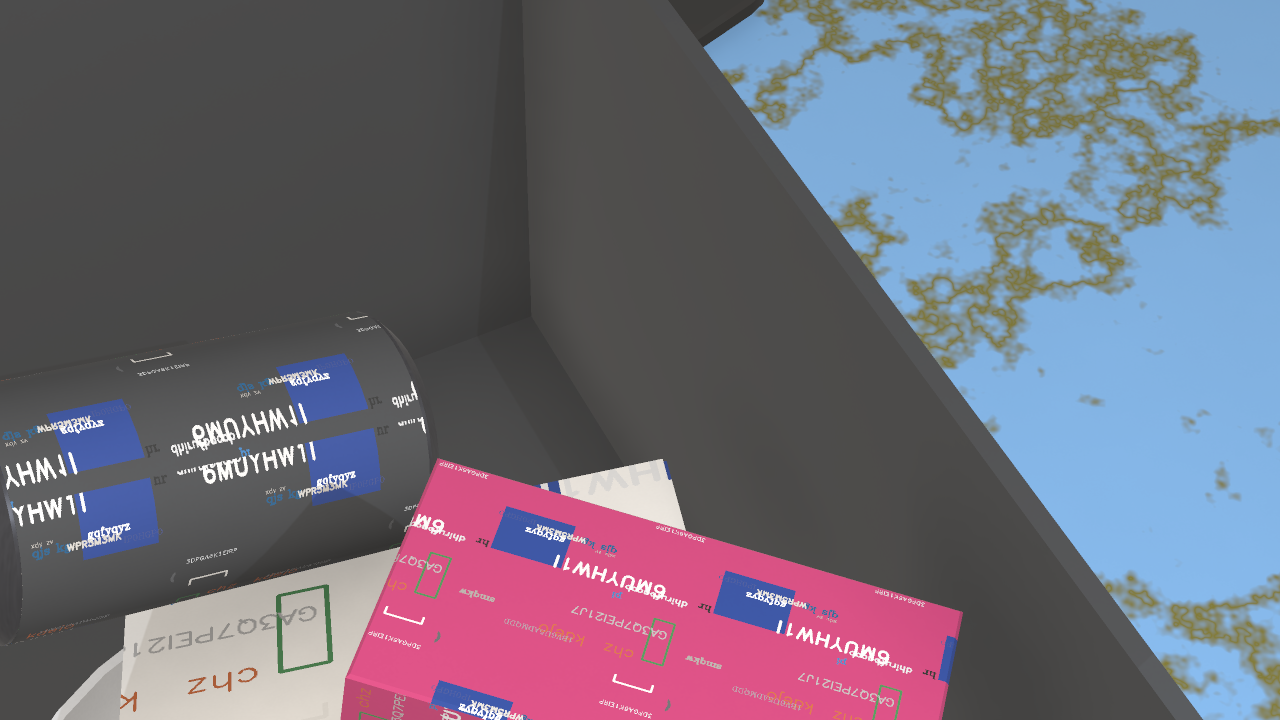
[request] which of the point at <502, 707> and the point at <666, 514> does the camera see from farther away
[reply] the point at <666, 514>
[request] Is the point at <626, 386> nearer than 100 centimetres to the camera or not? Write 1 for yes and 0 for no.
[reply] 1
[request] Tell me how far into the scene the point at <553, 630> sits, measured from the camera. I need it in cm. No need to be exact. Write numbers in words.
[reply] fifty-seven centimetres
